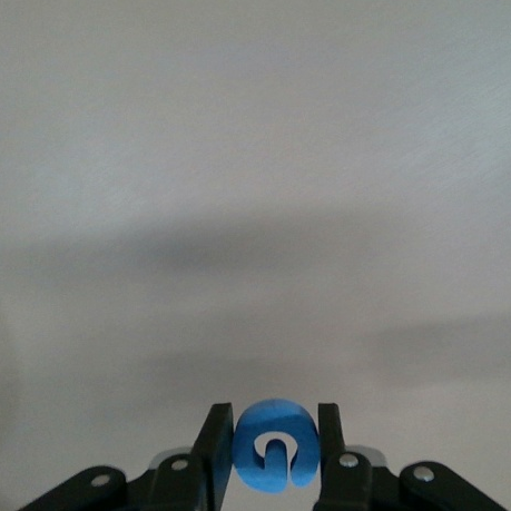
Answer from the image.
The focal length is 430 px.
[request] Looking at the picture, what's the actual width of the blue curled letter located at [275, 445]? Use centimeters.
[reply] 2.9 centimeters
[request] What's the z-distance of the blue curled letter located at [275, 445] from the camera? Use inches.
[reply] 5.6 inches
